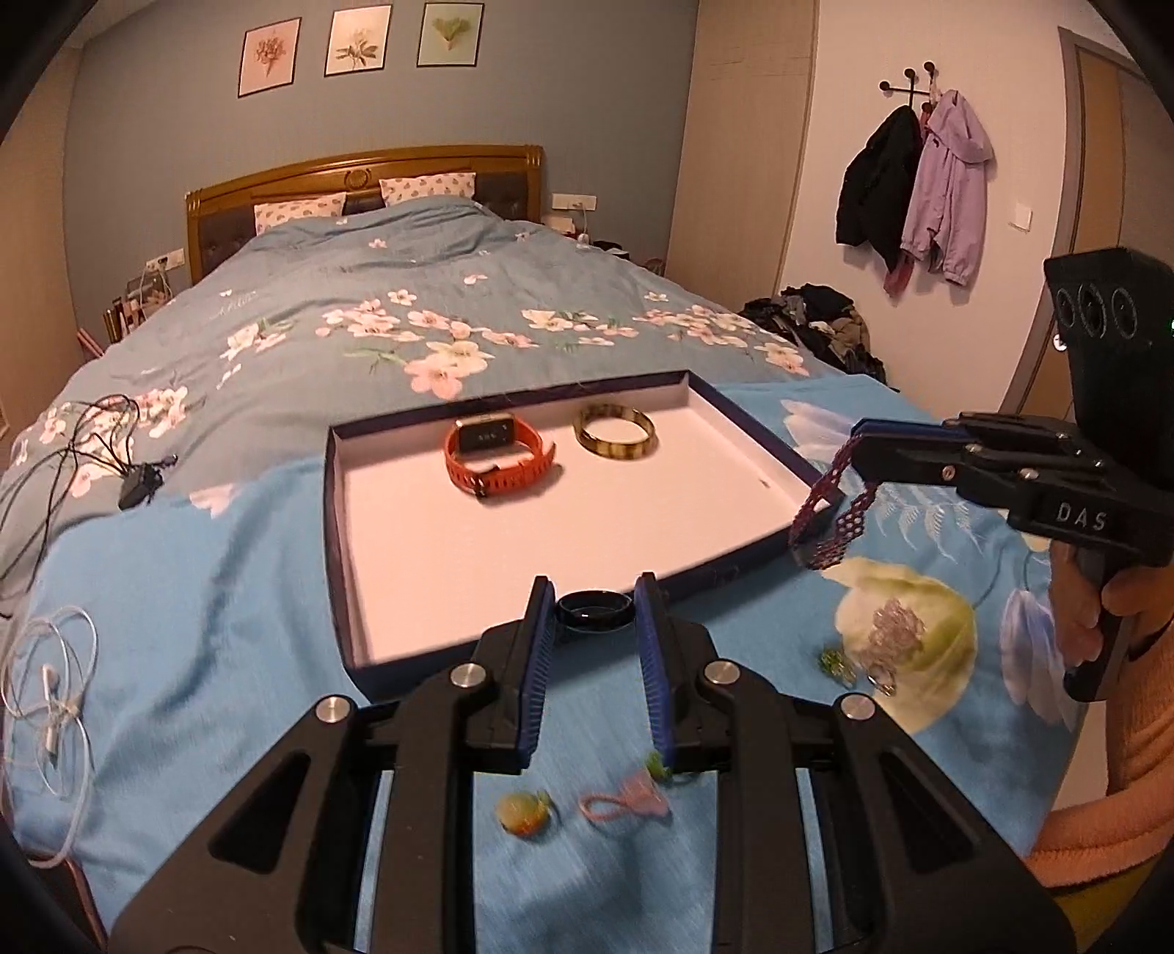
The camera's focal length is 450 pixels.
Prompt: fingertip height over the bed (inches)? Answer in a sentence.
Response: The fingertips are 3.1 inches off the bed.

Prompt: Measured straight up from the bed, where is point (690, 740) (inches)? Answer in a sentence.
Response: Point (690, 740) is 4.3 inches above the bed.

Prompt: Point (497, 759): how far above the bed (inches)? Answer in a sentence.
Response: Point (497, 759) is 4.2 inches above the bed.

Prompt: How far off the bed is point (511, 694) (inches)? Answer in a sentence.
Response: Relative to the bed, the height of point (511, 694) is 4.2 inches.

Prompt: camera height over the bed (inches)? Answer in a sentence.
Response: The lens's height over the bed is 7.3 inches.

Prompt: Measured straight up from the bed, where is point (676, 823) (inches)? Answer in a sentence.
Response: Measured up from the bed, point (676, 823) is at 0.0 inches.

